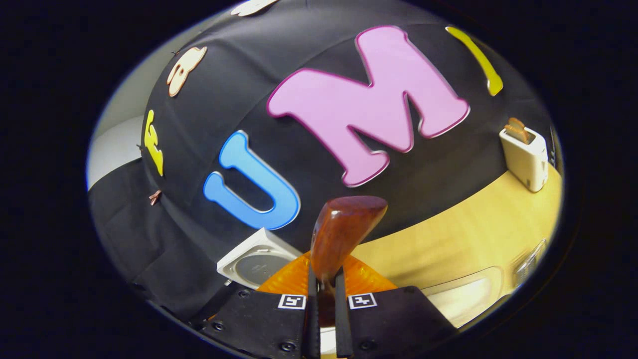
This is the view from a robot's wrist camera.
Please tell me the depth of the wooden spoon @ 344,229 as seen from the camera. 2.8 inches.
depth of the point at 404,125 10.2 inches.
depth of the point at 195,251 20.6 inches.
